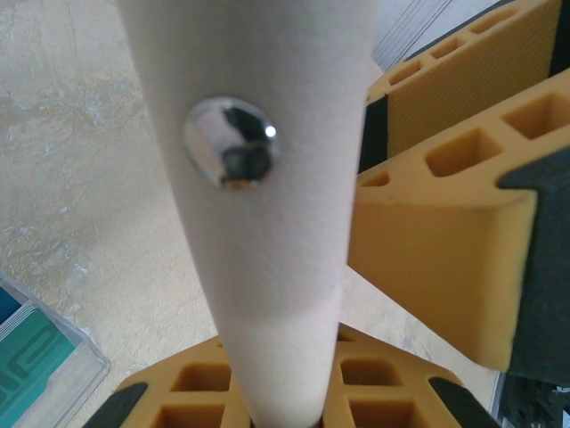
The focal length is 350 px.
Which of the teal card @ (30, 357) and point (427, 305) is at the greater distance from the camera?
Farther: the teal card @ (30, 357)
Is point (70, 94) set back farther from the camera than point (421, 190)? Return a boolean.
True
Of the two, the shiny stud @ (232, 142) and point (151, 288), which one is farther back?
Point (151, 288) is further.
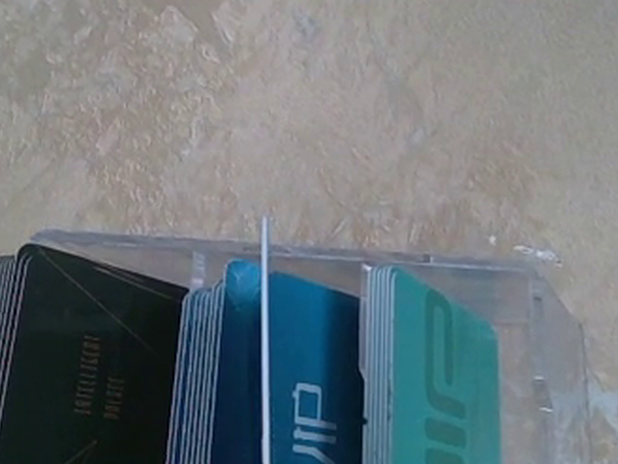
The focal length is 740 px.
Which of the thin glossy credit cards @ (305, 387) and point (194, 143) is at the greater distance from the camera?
Farther: point (194, 143)
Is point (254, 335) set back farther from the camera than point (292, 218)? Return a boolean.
False
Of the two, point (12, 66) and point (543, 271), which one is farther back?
Point (12, 66) is further.
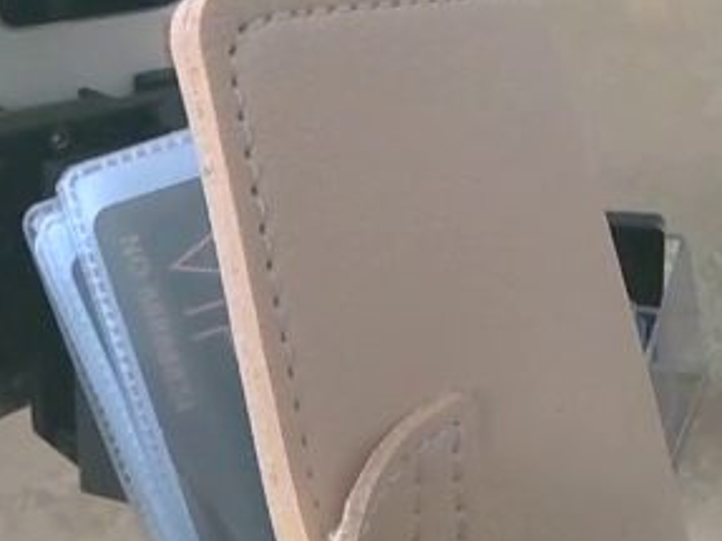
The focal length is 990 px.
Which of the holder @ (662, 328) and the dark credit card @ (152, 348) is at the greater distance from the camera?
Farther: the holder
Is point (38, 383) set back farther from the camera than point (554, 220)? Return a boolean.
True
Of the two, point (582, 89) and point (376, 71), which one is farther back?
Point (582, 89) is further.
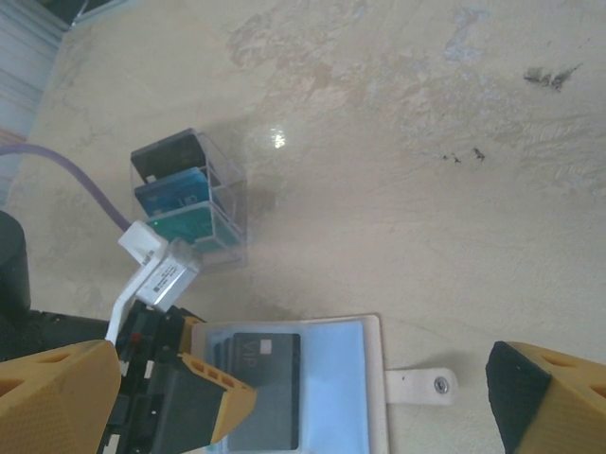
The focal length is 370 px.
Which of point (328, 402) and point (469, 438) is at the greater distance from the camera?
Farther: point (328, 402)
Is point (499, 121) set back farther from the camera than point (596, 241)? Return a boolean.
True
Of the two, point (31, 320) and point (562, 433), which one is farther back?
Point (31, 320) is further.
